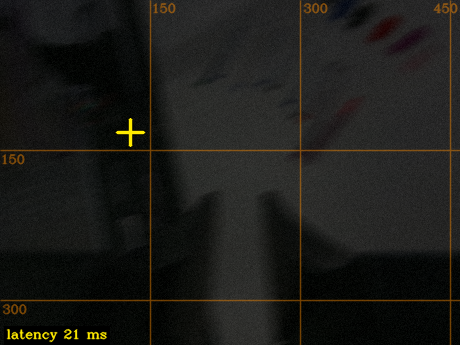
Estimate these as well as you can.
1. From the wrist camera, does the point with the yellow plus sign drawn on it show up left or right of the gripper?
left
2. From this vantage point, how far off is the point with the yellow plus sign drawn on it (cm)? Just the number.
49.9
